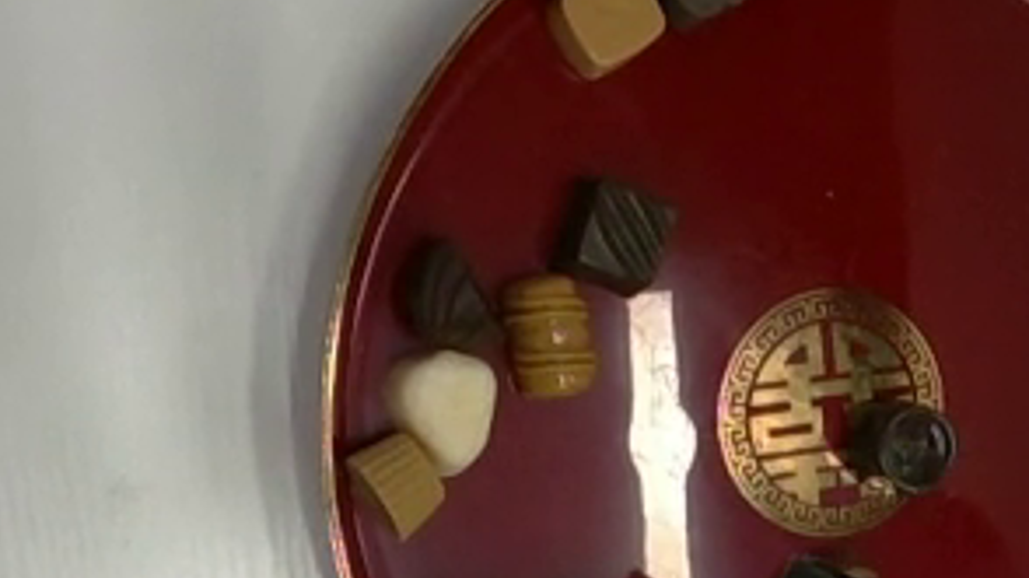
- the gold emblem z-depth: 38.6cm
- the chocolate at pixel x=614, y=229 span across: 2.7cm
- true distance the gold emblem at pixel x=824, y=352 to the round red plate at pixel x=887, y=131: 6.5cm
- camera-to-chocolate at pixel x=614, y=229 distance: 36.0cm
